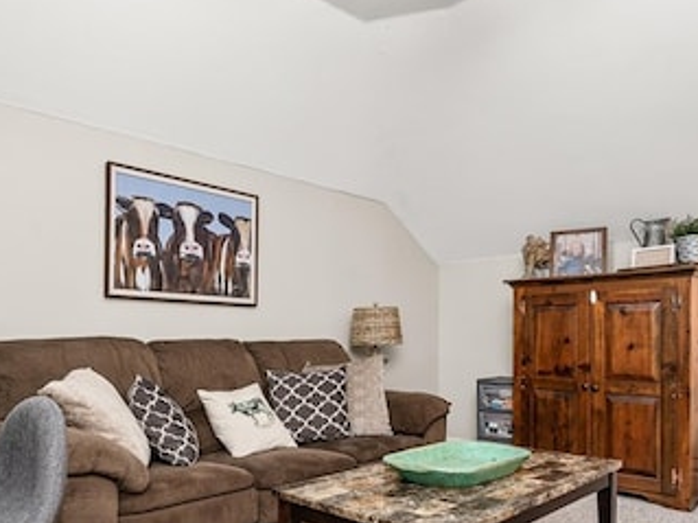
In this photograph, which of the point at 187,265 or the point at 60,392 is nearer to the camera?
the point at 60,392

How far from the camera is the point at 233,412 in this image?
3.09 m

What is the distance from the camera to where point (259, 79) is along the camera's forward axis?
3773 mm

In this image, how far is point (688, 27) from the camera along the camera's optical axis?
3.44m

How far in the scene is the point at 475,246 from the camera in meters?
5.35

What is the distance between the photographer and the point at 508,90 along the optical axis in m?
4.15

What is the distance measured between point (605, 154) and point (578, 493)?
102 inches

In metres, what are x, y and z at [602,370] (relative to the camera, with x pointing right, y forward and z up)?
(1.62, 4.04, -0.73)

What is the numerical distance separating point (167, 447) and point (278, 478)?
20.7 inches

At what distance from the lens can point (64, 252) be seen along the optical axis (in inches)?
127

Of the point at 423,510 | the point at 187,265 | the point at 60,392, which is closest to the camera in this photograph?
the point at 423,510

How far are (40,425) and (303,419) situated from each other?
239 centimetres

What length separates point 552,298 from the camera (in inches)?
170

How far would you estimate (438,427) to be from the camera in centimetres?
376

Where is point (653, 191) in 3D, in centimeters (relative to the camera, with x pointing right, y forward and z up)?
(198, 430, 43)

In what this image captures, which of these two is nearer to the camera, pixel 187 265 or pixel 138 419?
pixel 138 419

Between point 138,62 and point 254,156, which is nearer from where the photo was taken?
point 138,62

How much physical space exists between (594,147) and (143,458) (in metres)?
3.37

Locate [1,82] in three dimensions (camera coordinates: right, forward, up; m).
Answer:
(-1.71, 3.00, 0.87)

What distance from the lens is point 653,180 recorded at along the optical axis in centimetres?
424

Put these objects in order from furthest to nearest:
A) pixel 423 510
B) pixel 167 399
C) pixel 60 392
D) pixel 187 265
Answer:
pixel 187 265, pixel 167 399, pixel 60 392, pixel 423 510

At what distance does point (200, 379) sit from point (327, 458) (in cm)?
89

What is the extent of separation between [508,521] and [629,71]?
2.83 meters
